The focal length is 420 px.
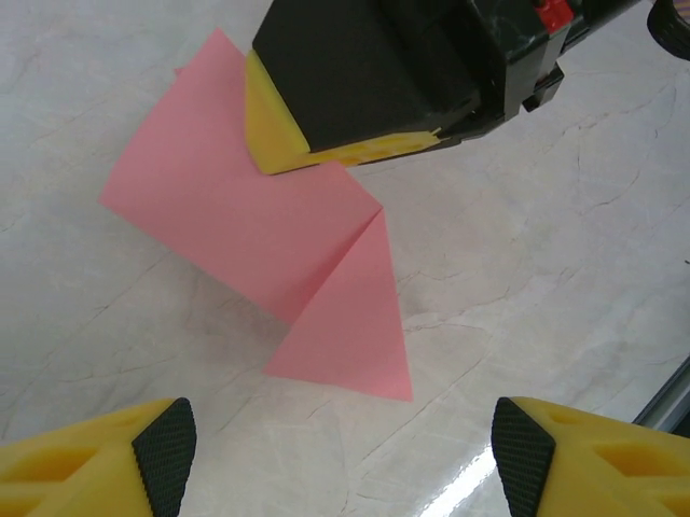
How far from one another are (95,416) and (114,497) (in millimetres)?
200

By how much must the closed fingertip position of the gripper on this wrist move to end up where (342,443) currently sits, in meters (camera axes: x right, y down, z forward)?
(0.001, 0.071, 0.151)

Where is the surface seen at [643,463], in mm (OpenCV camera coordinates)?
(50, 33, 68)

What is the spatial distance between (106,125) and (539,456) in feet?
1.046

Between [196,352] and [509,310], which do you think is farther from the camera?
[509,310]

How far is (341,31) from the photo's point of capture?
109 mm

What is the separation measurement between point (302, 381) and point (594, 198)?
0.267 metres

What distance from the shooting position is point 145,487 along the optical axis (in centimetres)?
7.2

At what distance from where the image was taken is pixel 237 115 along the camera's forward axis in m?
0.153

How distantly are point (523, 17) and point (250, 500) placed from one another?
244 mm

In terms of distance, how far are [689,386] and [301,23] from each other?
1.115 ft

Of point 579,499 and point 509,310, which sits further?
point 509,310

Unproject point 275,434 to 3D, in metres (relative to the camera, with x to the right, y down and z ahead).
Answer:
(-0.036, 0.099, 0.240)

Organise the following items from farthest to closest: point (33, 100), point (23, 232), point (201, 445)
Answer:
point (33, 100) > point (23, 232) > point (201, 445)

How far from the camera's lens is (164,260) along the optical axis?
26.4 centimetres

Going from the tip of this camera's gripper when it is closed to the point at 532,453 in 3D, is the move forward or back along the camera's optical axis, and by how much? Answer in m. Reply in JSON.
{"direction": "back", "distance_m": 0.017}

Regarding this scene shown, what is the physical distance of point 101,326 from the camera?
0.805 ft

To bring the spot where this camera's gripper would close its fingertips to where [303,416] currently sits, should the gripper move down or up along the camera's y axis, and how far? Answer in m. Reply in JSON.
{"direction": "down", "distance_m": 0.056}

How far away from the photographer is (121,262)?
10.24 inches

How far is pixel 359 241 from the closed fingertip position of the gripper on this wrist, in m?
0.075

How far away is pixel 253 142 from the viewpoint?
14.4cm

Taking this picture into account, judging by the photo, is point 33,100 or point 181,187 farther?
point 33,100

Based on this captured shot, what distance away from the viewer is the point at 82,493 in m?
0.057

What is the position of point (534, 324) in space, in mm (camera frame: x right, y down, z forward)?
(133, 44, 287)

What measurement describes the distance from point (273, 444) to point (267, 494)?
0.026 m

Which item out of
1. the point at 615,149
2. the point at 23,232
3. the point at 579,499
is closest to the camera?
the point at 579,499

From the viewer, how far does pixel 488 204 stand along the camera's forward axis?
315 mm
